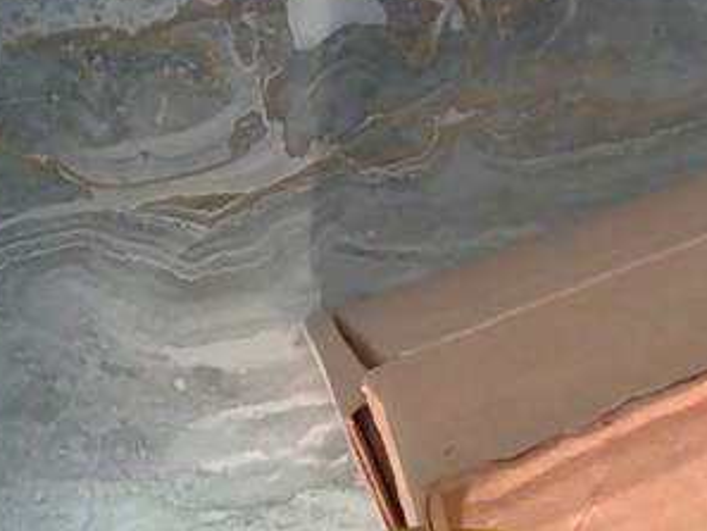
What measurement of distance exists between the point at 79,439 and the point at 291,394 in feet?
0.151

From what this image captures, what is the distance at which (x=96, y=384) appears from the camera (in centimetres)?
20.7

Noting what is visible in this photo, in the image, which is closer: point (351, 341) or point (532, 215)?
point (351, 341)

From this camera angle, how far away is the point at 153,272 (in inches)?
8.16

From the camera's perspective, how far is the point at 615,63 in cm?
21.5

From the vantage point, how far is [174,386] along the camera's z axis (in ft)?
0.686

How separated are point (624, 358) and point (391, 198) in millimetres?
103

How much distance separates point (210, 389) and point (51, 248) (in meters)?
0.045

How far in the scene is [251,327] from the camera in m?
0.210

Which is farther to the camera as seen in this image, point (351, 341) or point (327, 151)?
point (327, 151)

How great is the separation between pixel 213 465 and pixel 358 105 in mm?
86

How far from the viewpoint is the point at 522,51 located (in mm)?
213

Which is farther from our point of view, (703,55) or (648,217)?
(703,55)

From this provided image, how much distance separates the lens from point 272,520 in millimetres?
213

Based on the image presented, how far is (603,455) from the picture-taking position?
0.357ft

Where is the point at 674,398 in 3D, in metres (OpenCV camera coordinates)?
(0.038, 0.016, 0.108)

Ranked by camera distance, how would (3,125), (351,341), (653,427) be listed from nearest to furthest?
(653,427) < (351,341) < (3,125)

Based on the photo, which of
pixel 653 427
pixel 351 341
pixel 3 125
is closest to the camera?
pixel 653 427

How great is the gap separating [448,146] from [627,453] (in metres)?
0.115

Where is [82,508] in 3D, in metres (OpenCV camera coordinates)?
(-0.058, 0.052, 0.209)

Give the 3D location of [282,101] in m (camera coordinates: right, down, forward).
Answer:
(-0.015, -0.036, 0.208)

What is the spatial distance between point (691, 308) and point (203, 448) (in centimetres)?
12.3

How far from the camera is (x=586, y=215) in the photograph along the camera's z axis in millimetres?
217
